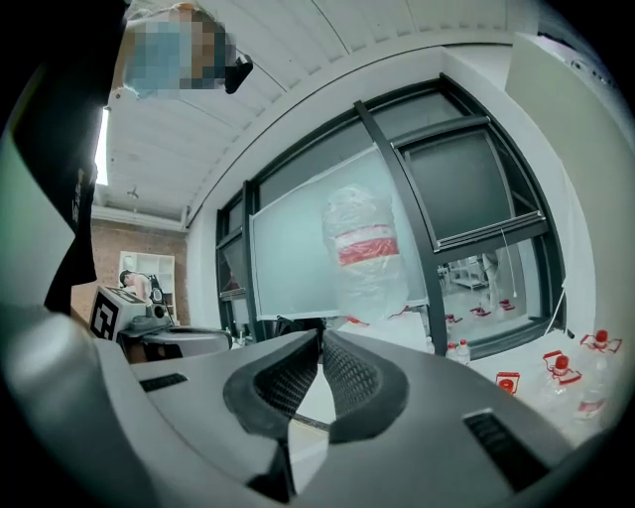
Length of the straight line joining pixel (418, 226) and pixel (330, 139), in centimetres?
Just about 133.3 centimetres.
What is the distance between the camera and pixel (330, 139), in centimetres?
141.2 centimetres or so.
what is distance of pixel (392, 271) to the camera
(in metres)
About 0.421 metres.
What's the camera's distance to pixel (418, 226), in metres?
It's roughly 0.815 metres from the lens.
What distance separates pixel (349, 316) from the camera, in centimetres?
It's 48.0 centimetres away.
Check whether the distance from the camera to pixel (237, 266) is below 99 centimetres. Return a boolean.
False
